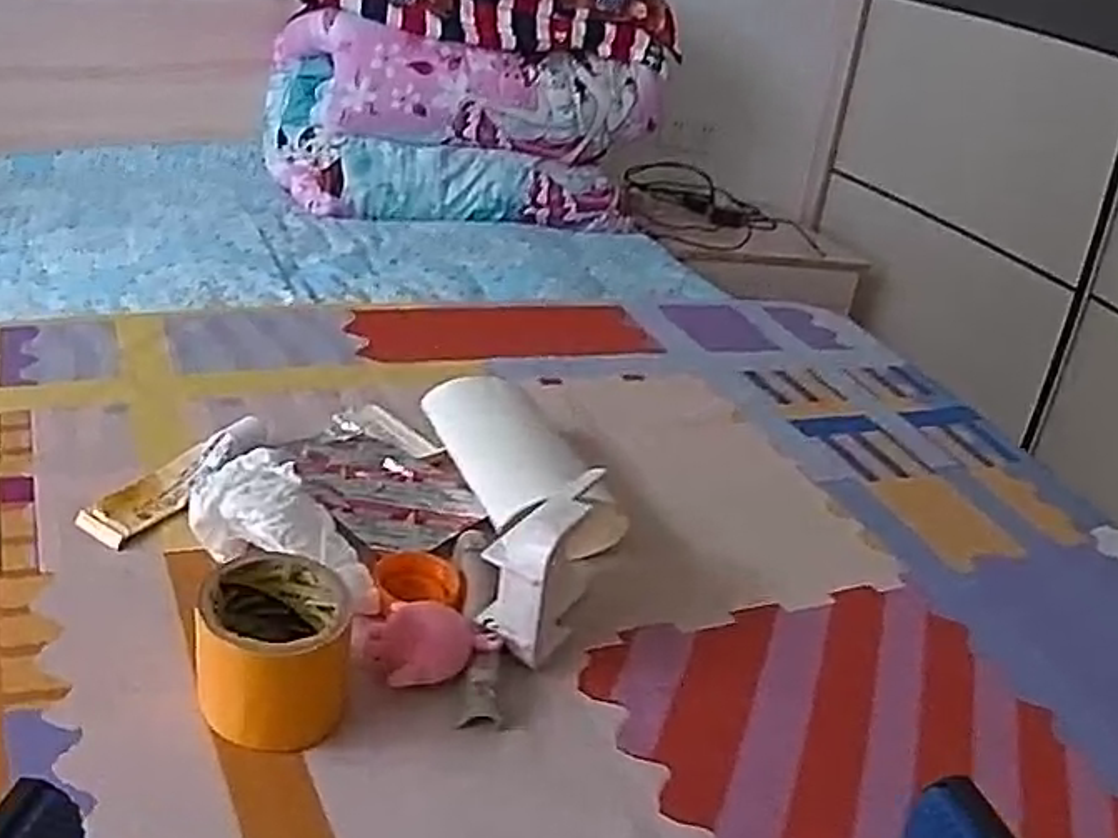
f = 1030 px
Q1. If the photo were cut vertically halfway between the yellow tape roll seen at (269, 658) and the white paper roll seen at (510, 455), would the yellow tape roll seen at (269, 658) be on the right or left piece?
a) right
b) left
A1. b

Q2. If a robot cleared objects in order of distance from the camera, nearest first, would the white paper roll seen at (510, 455) be cleared before the yellow tape roll seen at (269, 658)?
a) no
b) yes
A2. a

Q3. Sorting by position in the frame with the highest in the image listed first, which of the white paper roll seen at (510, 455) or the yellow tape roll seen at (269, 658) comes first?
a) the white paper roll
b) the yellow tape roll
A3. a

Q4. After a horizontal flip of the picture, would the yellow tape roll seen at (269, 658) sit further to the left or right than the white paper roll seen at (510, 455)?
a) left
b) right
A4. b

